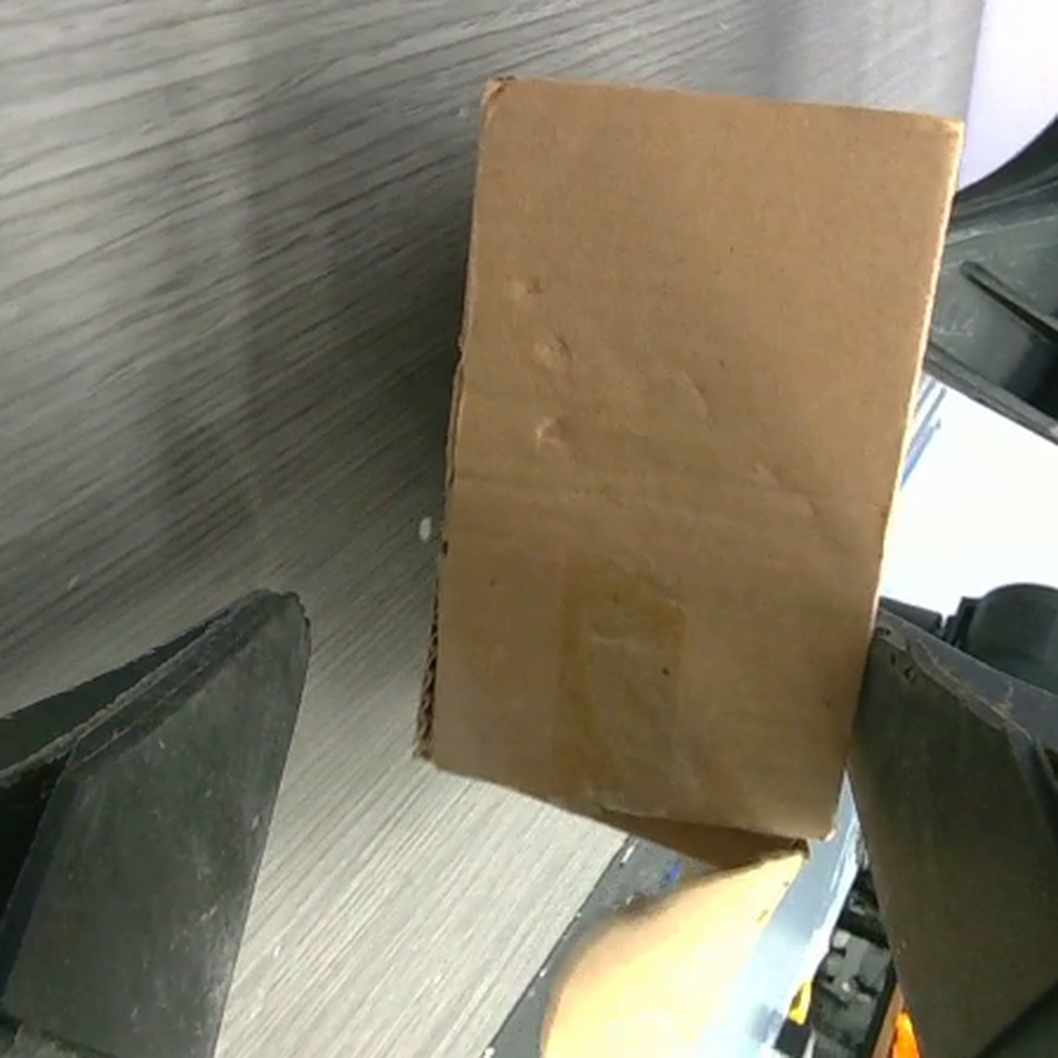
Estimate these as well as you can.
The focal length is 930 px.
(1) Along the viewing direction, how far away is the paper box seen at (701, 274)? Round it.
Solution: 5 in
(2) What's the paper box seen at (701, 274)'s width? Round it.
Solution: 2 in
(3) What's your best estimate of how long the paper box seen at (701, 274) is? Round it.
Solution: 4 in
